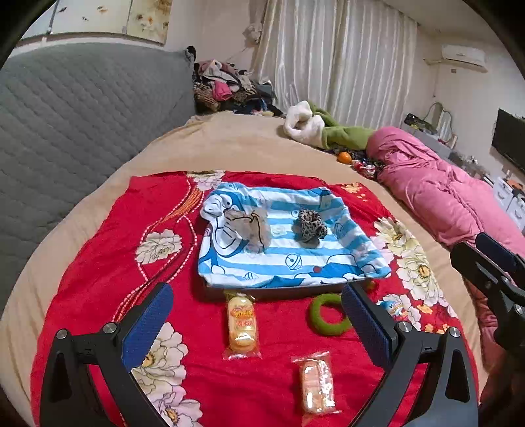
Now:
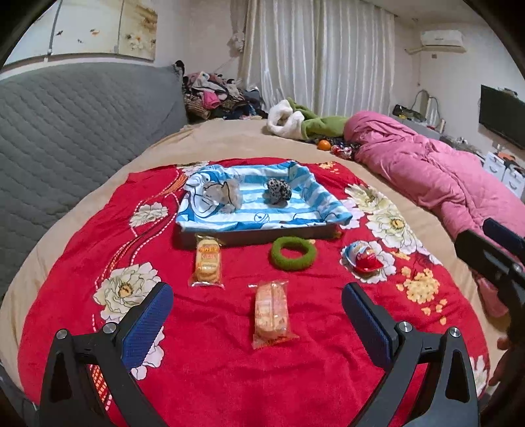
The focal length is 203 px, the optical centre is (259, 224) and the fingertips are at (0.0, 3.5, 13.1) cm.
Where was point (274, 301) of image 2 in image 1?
[321, 380]
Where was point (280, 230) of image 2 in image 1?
[319, 286]
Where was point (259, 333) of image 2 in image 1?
[307, 412]
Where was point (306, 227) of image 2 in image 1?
[345, 282]
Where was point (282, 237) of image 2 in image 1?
[320, 295]
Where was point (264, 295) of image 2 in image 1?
[311, 375]
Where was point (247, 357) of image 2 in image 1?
out of view
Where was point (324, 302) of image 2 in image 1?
[364, 371]
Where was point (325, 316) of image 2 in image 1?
[364, 385]
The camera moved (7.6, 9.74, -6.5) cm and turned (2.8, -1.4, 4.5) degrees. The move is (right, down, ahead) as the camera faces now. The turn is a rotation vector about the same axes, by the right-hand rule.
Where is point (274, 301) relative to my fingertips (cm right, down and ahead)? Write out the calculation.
Match in image 1: (321, 380)
Lens distortion: too large to triangulate
Estimated depth ~ 23.9 cm
Right of the camera ~ 1.9 cm
Down from the camera ~ 9.5 cm
From the fingertips = (right, down, depth) - fingertips = (1.9, 9.5, 23.9) - (0.0, 3.5, 13.1) = (1.9, 6.0, 10.8) cm
Between the fingers? no
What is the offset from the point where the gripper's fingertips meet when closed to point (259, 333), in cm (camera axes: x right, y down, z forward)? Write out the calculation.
Match in image 1: (307, 412)
Lens distortion: too large to triangulate
Estimated depth ~ 20.5 cm
Right of the camera ~ 0.0 cm
Down from the camera ~ 12.2 cm
From the fingertips = (right, down, depth) - fingertips = (0.0, 12.2, 20.5) - (0.0, 3.5, 13.1) = (0.0, 8.7, 7.4) cm
Between the fingers? no
